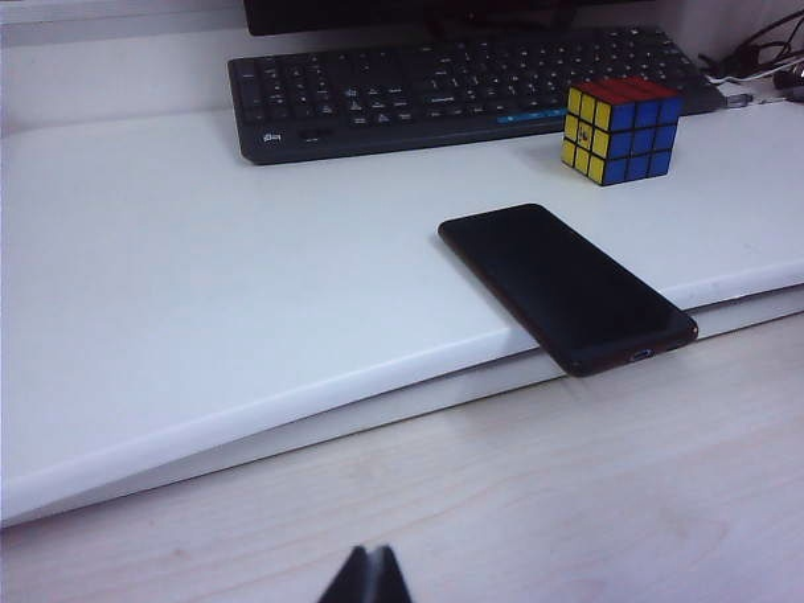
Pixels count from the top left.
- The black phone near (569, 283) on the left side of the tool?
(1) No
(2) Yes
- (1) No
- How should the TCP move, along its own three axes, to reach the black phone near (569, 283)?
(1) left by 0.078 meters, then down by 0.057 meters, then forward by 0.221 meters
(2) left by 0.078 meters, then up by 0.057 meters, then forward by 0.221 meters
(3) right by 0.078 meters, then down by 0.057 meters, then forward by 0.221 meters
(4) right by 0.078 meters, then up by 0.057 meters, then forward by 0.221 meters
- (3) right by 0.078 meters, then down by 0.057 meters, then forward by 0.221 meters
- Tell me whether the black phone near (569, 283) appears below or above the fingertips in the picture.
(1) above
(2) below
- (1) above
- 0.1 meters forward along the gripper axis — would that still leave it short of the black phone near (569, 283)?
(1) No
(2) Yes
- (2) Yes
